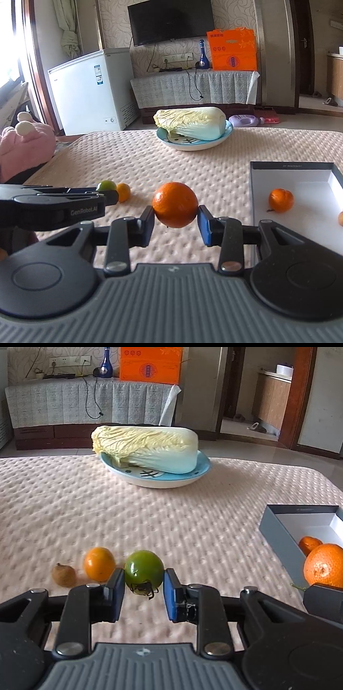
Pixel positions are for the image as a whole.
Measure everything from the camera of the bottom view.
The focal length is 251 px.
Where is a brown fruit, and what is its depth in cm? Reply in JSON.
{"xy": [64, 575], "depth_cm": 23.3}
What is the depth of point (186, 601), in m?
0.109
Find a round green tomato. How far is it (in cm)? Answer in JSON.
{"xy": [144, 571], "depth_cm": 15.1}
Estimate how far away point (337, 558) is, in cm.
11.2
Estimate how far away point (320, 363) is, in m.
1.740
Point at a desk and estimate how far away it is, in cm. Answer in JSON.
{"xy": [10, 514], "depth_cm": 33.1}
